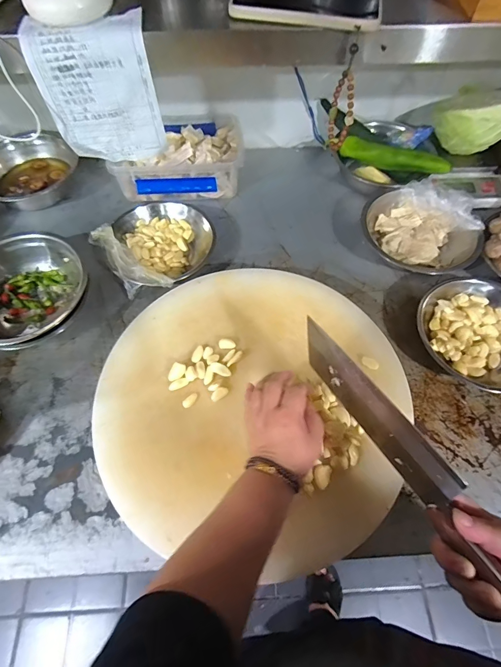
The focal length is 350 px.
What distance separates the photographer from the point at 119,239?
0.627 meters

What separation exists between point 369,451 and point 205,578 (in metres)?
0.256

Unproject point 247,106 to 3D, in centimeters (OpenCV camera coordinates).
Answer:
(-0.6, -45.8, 71.4)

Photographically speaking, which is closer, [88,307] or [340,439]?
[340,439]

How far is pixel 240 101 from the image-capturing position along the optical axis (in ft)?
2.325

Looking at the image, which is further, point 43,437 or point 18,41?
point 43,437

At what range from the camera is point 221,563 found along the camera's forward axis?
27.8 centimetres

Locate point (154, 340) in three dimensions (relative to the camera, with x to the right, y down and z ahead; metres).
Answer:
(-0.141, 0.011, 0.520)

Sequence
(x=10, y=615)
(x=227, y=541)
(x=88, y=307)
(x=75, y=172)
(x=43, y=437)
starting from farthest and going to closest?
(x=10, y=615), (x=75, y=172), (x=88, y=307), (x=43, y=437), (x=227, y=541)

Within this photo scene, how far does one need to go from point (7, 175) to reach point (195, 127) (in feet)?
1.283

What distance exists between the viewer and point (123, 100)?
429 mm

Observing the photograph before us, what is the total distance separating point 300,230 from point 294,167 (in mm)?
185

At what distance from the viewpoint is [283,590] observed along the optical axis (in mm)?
1053

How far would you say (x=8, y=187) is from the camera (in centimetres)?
70.7

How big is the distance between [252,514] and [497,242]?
1.923 ft

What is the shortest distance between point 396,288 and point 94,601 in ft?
4.078

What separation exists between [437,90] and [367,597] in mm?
1324

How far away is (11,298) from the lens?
1.939ft

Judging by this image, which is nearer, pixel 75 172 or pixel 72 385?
pixel 72 385

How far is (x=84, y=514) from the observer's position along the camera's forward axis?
0.457m

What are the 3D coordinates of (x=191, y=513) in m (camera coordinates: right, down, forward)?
(-0.070, 0.214, 0.421)

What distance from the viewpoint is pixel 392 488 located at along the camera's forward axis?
0.420m

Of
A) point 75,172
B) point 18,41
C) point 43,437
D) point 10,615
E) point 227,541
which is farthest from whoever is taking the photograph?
point 10,615
